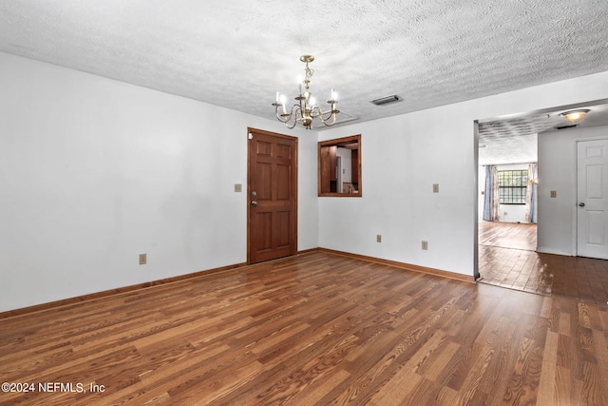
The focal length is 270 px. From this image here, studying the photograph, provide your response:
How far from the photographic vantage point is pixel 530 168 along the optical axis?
9750 millimetres

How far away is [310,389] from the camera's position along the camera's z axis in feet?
5.07

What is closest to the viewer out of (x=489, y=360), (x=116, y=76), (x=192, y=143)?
(x=489, y=360)

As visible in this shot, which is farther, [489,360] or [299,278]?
[299,278]

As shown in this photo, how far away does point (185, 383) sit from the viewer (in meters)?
1.59

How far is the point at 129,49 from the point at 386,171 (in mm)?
3596

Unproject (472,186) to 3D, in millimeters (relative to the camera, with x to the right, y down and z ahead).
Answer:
(2189, -210, 3506)

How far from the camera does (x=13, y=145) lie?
8.07 ft

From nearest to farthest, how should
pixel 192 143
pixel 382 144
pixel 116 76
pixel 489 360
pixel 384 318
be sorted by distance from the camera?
1. pixel 489 360
2. pixel 384 318
3. pixel 116 76
4. pixel 192 143
5. pixel 382 144

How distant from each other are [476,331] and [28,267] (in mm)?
4019

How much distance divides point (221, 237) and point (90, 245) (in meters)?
1.51

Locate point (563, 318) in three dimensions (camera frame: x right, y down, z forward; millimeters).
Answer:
(2317, 1025, 2408)

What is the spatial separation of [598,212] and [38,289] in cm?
798

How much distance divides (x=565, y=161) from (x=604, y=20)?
4192 mm

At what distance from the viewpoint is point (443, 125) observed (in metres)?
3.77

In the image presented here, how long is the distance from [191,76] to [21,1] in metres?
1.30

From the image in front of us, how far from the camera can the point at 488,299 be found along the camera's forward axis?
9.37 feet

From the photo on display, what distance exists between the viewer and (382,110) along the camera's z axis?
13.1ft

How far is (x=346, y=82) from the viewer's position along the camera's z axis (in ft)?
9.80

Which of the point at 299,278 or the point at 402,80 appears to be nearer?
the point at 402,80

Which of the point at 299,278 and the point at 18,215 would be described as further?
the point at 299,278

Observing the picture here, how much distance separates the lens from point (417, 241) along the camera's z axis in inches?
159

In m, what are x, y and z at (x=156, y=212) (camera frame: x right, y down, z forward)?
(-1.81, 0.12, 3.30)
